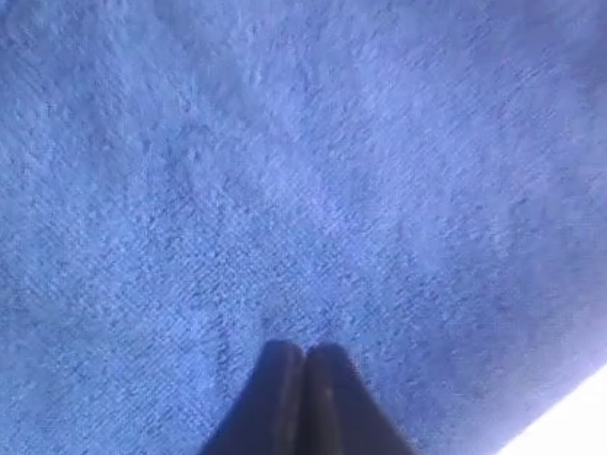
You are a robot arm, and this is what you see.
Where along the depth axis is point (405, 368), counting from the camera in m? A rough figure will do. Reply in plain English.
The z-distance from the camera to point (405, 368) is 0.17 metres.
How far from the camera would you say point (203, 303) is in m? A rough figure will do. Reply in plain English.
The estimated depth of point (203, 303) from the camera is 0.15 metres.
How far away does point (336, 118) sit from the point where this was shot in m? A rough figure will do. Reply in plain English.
The distance from the camera to point (336, 118) is 0.14 metres.
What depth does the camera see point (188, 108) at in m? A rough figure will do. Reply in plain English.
The depth of point (188, 108) is 0.14 metres.
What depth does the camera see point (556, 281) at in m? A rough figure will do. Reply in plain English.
In camera coordinates, point (556, 281) has a depth of 0.17 metres.
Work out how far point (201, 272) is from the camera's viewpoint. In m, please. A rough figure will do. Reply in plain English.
The z-distance from the camera to point (201, 272) is 0.15 metres.
